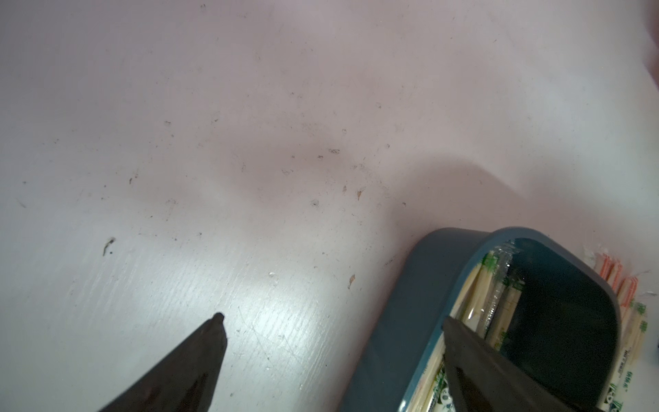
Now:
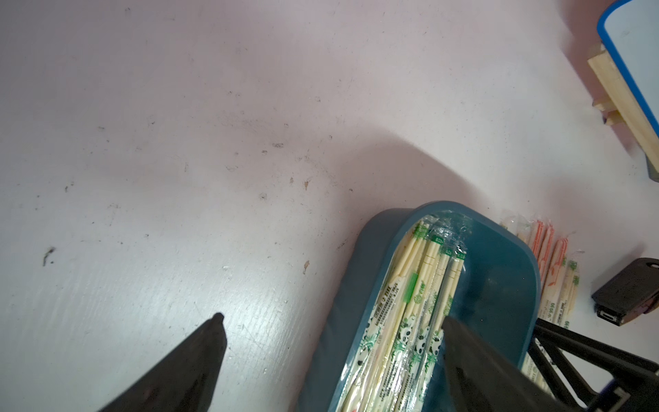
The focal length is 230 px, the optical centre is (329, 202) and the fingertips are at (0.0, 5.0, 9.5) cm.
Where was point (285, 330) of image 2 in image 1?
[325, 346]
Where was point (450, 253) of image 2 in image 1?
[507, 282]
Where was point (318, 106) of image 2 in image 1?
[378, 113]
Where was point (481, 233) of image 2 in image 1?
[549, 264]
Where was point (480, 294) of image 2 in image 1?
[538, 329]
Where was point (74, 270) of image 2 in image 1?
[130, 263]
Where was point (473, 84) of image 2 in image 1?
[543, 98]
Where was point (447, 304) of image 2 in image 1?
[499, 338]
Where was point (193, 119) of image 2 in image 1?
[254, 119]
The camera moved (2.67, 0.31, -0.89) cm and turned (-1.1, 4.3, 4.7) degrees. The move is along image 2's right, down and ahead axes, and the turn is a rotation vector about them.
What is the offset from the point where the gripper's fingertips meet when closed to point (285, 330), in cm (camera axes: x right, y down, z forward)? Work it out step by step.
In image 1: (325, 346)
Lens distortion: small
Corrected for the turn = (325, 346) rotated by (1.1, -4.3, -4.7) degrees = (319, 341)
Disparity in x = 319 − 285 = 34 px
Pixels from centre = 319 − 329 = -10 px
Depth = (focal length × move right − pixels from centre × move ahead) / disparity = (230 × 2.67 − (-10) × (-0.89)) / 34 = (614.1 − 8.9) / 34 = 605.2 / 34 = 17.8 cm
Right of the camera ≈ -3.4 cm
Down from the camera ≈ 9.2 cm
Offset = (right, down, depth) − fingertips = (-3.4, 9.2, 17.8) − (0.0, 5.0, 9.5) = (-3.4, 4.2, 8.3) cm
If I closed now, would that point be between the fingertips? no
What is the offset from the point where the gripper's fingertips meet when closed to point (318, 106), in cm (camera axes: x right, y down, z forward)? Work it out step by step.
In image 1: (378, 113)
Lens distortion: small
Corrected for the turn = (378, 113) rotated by (1.1, -4.3, -4.7) degrees = (353, 106)
Disparity in x = 353 − 318 = 35 px
Pixels from centre = 353 − 329 = 24 px
Depth = (focal length × move right − pixels from centre × move ahead) / disparity = (230 × 2.67 − 24 × (-0.89)) / 35 = (614.1 − (-21.36)) / 35 = 635.46 / 35 = 18.2 cm
Right of the camera ≈ -0.9 cm
Down from the camera ≈ -7.1 cm
Offset = (right, down, depth) − fingertips = (-0.9, -7.1, 18.2) − (0.0, 5.0, 9.5) = (-0.9, -12.1, 8.7) cm
If I closed now, would that point be between the fingertips? no
